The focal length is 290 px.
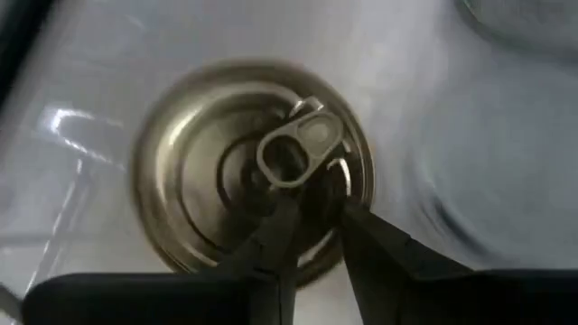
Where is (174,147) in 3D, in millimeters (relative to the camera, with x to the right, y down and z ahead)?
(-52, -8, 129)

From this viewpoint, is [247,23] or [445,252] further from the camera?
[247,23]

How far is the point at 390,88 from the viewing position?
13.6cm

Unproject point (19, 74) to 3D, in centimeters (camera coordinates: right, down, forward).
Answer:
(-18.4, -6.2, 19.6)

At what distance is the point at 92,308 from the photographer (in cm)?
3.6

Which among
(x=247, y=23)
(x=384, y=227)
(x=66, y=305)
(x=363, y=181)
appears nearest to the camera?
(x=66, y=305)

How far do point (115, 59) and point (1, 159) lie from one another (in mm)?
102

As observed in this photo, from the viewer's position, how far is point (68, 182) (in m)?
0.173

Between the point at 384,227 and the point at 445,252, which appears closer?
the point at 384,227

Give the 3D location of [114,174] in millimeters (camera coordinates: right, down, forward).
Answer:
(-101, 5, 166)

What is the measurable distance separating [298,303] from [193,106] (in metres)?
0.100

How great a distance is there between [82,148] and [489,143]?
0.216 m

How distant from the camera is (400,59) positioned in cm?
13.6

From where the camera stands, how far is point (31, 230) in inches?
6.86

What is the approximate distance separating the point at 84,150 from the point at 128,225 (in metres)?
0.056

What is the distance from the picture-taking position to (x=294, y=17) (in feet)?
0.500

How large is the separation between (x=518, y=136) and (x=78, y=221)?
229mm

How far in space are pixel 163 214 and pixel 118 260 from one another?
0.189 feet

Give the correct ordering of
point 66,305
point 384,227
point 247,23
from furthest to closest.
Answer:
point 247,23, point 384,227, point 66,305

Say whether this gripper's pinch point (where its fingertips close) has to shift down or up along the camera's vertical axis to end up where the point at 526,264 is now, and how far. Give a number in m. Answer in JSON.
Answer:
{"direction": "down", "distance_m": 0.020}

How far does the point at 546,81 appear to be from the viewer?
124mm

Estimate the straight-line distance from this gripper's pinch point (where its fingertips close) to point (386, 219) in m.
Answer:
0.039

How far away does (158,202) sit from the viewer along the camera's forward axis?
0.127 m

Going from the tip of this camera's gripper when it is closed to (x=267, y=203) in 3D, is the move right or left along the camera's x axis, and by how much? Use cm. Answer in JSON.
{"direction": "left", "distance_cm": 2.0}

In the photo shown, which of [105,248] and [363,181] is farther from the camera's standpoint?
[105,248]

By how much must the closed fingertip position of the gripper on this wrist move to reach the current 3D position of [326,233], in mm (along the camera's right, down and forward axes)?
(4, 8, 6)

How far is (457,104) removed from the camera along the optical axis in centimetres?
12.9
